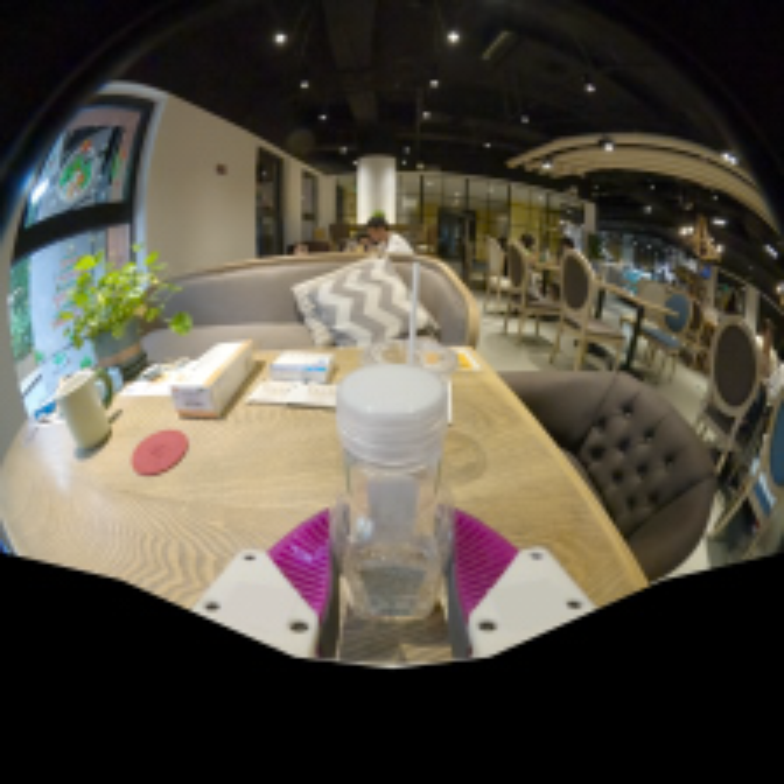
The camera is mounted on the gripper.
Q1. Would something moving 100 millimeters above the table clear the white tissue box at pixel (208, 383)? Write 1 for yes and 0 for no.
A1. 1

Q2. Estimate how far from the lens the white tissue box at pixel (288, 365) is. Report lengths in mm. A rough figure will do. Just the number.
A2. 452

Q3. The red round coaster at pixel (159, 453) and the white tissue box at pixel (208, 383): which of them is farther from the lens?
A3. white tissue box

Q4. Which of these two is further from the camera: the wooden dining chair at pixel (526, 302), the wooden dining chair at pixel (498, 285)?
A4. wooden dining chair at pixel (498, 285)

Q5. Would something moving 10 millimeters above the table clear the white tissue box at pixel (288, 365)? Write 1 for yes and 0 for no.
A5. 0

